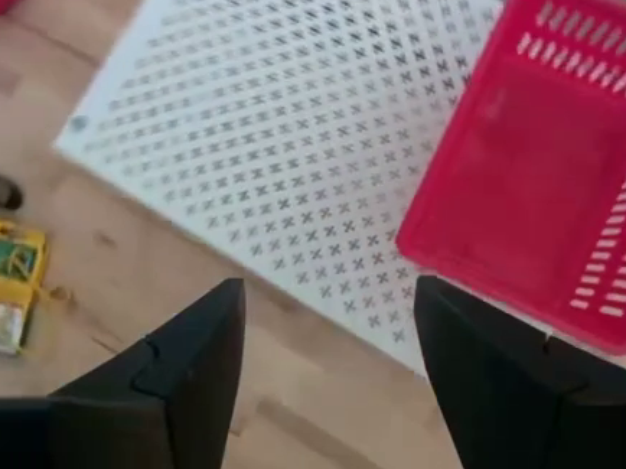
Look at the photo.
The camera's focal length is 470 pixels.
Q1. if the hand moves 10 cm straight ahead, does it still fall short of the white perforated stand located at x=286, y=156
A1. Yes.

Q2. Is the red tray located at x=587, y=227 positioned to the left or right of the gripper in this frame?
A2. right

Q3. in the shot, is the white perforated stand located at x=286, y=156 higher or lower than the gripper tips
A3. Higher.

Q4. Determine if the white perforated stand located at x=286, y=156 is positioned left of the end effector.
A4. Yes.

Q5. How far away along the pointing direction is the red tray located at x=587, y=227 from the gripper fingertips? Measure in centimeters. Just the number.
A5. 14.8

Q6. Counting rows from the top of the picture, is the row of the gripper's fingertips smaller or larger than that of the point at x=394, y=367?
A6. Smaller.

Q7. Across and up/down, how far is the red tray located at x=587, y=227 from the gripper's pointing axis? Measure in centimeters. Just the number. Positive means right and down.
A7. 15.2, 3.7

